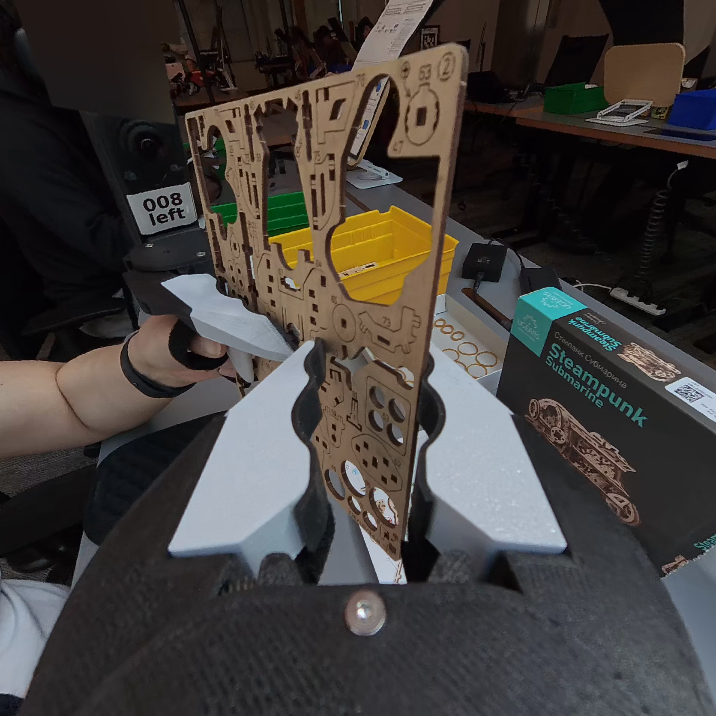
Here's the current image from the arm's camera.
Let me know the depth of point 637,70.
1517mm.
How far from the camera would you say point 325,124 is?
112mm.
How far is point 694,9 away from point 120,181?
5549mm.
